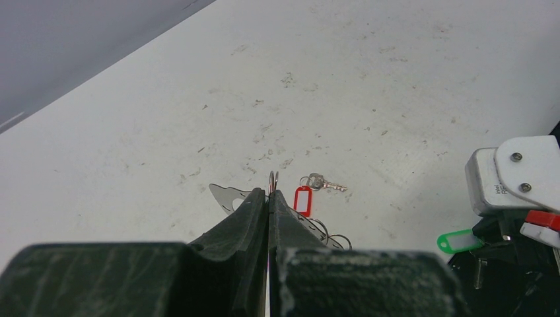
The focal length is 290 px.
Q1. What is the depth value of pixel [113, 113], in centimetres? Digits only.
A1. 53

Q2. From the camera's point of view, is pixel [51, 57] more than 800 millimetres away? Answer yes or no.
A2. no

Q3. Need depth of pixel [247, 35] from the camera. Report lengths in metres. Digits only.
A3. 0.59

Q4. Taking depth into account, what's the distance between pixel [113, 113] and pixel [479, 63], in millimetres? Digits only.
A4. 638

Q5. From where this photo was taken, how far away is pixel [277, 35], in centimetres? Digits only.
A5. 58

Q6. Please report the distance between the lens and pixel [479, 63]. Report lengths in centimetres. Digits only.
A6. 45

